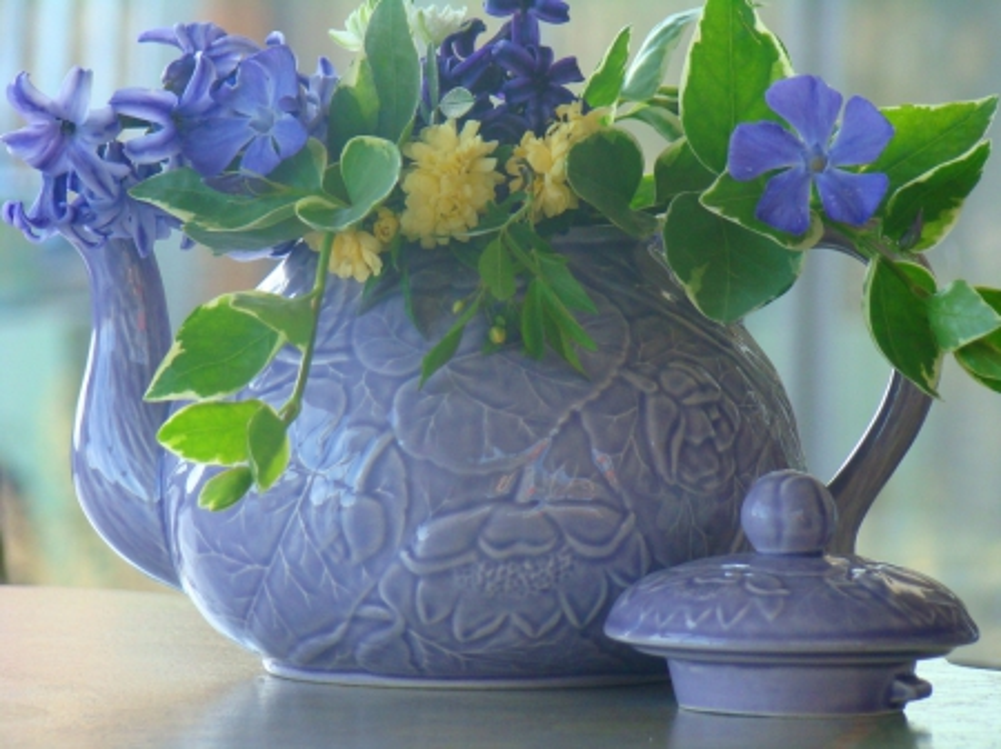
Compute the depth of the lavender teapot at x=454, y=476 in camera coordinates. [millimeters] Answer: 600 millimeters
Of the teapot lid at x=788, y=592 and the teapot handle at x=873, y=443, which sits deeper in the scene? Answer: the teapot handle
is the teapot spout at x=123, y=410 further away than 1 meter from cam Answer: no
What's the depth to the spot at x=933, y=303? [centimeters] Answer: 59.1 centimeters
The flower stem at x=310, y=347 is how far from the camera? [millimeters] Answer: 589 millimeters
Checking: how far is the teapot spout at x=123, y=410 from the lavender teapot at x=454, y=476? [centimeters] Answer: 12.0 centimeters
